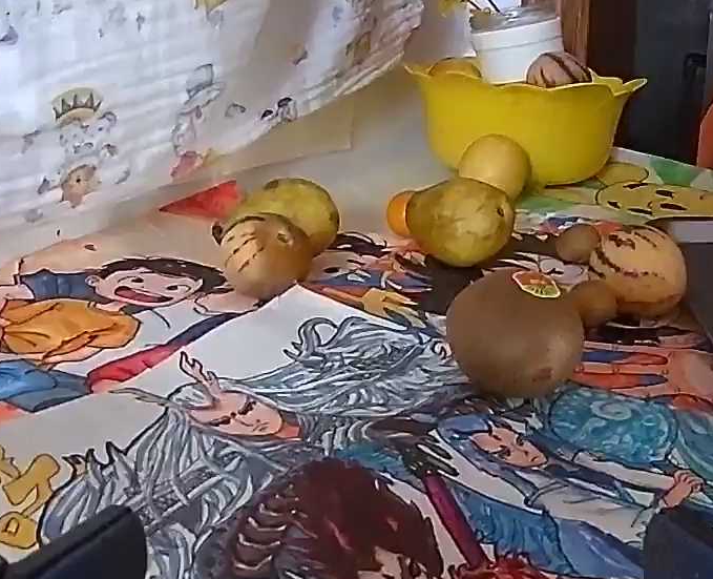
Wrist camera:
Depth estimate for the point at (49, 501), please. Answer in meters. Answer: 0.223m.
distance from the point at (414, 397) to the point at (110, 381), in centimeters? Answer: 13.1cm.
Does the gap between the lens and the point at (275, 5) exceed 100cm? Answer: No.
